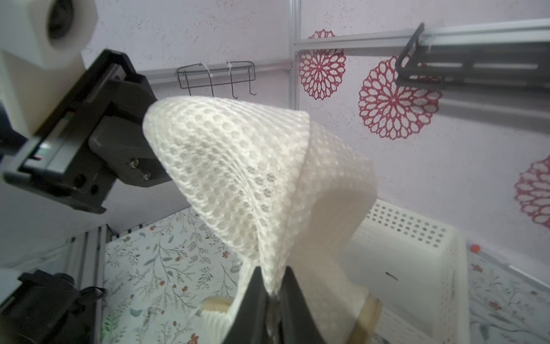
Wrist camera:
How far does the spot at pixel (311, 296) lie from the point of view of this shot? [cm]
Around 9.3 centimetres
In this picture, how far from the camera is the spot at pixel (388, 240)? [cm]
Around 48.0 centimetres
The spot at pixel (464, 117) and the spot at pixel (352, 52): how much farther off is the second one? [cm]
Around 15.3 centimetres
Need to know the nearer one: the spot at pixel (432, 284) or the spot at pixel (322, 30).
The spot at pixel (432, 284)
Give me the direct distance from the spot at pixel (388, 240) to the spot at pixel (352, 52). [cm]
Around 51.3 centimetres
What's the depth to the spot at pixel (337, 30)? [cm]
Around 59.9 centimetres
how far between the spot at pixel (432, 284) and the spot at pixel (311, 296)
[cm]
Around 46.0 centimetres
